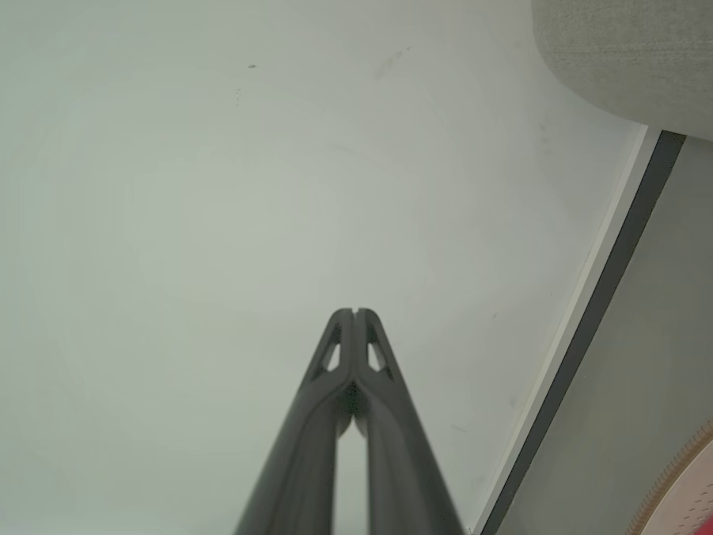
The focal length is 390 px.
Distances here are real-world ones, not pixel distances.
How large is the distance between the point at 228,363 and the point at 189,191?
0.984 feet

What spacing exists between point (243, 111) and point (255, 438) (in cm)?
59.5

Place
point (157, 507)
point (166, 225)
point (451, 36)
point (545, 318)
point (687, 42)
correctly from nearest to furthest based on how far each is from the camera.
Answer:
point (687, 42) → point (451, 36) → point (166, 225) → point (545, 318) → point (157, 507)

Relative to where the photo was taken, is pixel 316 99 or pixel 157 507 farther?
pixel 157 507

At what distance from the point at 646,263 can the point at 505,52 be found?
39.1 cm

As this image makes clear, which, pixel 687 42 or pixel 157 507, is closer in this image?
pixel 687 42

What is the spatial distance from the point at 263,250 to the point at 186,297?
152mm

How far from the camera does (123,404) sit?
2.257ft

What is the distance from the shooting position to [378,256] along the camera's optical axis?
1.933ft

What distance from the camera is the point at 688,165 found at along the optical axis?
535 millimetres

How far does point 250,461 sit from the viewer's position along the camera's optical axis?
2.512ft

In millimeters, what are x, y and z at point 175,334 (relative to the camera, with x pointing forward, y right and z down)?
(633, -303, 112)

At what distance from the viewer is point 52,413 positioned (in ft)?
2.251

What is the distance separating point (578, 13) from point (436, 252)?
35.7 cm

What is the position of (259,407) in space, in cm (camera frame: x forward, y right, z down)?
(70.8, -18.5, 26.6)

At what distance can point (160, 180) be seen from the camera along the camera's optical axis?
530 mm

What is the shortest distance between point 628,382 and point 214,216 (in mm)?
700

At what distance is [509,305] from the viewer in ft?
2.085

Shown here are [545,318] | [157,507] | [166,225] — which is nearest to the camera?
[166,225]

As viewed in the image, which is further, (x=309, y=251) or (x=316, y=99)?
(x=309, y=251)

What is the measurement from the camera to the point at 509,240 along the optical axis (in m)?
0.587

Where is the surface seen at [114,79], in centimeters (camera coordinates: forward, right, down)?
(47.6, -29.6, -22.9)

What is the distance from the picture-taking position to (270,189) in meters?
0.542
